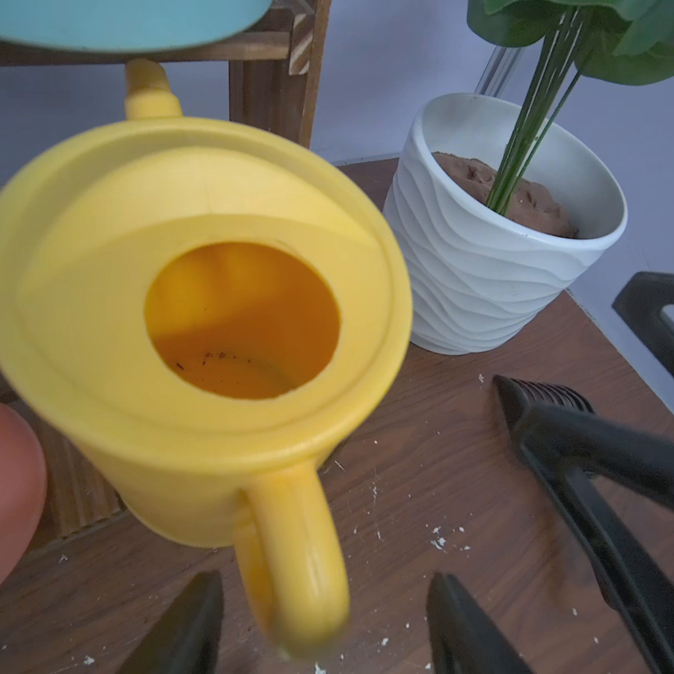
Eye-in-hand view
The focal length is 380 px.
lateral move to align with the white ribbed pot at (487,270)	13.8cm to the right
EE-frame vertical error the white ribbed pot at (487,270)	0.2cm up
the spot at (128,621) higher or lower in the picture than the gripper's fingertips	lower
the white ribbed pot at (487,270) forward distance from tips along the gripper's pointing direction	24.5cm
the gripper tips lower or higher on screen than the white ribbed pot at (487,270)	lower
